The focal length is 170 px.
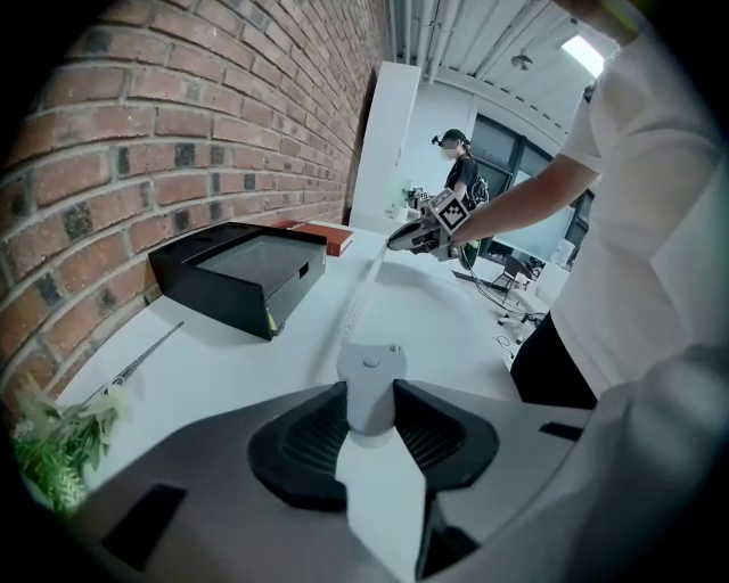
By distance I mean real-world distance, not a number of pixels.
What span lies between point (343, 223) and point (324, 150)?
0.696 m

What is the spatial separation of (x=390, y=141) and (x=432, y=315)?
123.0 cm

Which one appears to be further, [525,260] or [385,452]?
[525,260]

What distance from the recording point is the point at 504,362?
0.236 m

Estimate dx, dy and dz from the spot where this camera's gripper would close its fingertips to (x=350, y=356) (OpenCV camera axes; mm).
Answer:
(-20, -7, 12)

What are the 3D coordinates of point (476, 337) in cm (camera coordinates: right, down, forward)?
(20.2, 7.9, 28.0)

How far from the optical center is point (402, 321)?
0.281 metres

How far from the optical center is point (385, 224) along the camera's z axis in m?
1.233

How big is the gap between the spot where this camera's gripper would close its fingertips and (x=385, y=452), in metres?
0.089

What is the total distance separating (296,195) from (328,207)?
384 mm

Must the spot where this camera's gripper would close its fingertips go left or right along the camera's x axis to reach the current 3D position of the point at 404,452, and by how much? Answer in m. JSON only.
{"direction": "right", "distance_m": 0.027}

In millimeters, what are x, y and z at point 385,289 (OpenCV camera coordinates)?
(39, -10, 356)

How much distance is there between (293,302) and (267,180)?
0.413 m

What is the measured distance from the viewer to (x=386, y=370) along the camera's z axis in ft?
0.371

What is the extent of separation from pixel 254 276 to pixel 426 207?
38.3 centimetres

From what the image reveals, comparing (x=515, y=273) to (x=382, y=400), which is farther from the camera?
(x=515, y=273)

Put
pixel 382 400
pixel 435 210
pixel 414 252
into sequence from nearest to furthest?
pixel 382 400 < pixel 435 210 < pixel 414 252

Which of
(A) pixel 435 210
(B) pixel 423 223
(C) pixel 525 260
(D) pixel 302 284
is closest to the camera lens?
(D) pixel 302 284

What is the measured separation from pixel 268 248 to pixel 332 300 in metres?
0.146

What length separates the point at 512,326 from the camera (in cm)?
173.2

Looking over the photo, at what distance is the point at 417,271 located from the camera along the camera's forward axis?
1.576ft

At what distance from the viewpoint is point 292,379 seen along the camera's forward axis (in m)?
0.162

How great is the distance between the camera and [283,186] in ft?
1.566

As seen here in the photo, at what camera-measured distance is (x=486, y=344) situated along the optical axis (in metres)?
0.268

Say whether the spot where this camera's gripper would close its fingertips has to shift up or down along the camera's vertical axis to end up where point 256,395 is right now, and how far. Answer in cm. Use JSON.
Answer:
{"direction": "down", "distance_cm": 4.6}

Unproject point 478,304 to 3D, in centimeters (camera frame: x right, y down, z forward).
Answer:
(146.9, 13.1, 202.1)
